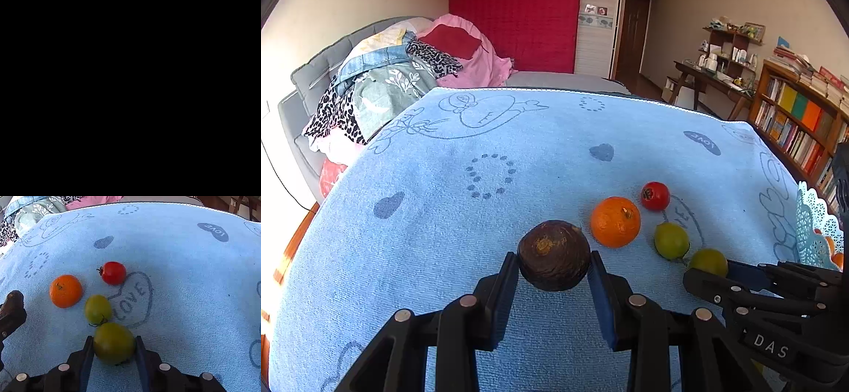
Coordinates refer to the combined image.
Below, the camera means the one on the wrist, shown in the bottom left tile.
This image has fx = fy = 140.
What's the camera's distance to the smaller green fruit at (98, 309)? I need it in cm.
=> 13.1 centimetres
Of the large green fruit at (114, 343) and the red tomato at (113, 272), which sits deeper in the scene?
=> the red tomato
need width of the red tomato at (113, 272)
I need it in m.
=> 0.030 metres
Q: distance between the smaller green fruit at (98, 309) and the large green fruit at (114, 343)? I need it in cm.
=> 3.8 centimetres
